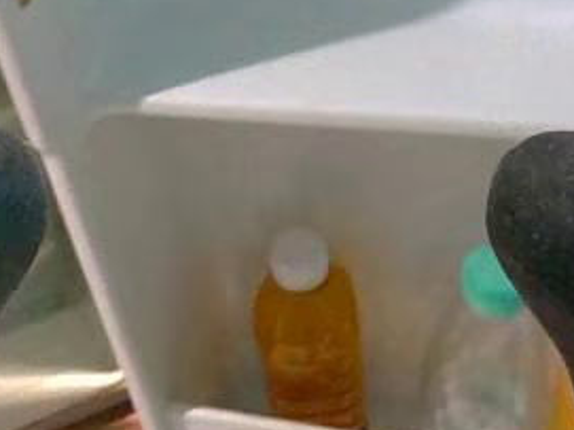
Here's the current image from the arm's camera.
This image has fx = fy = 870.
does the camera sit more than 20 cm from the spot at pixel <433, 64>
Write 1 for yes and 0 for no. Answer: 1
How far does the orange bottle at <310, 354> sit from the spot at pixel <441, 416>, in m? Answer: 0.077 m.
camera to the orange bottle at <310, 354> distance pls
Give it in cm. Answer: 48.0 cm.
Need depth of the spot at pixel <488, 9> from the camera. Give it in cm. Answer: 33.8 cm.
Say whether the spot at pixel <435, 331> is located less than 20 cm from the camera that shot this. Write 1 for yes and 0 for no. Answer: 0
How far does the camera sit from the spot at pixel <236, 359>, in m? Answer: 0.514 m.
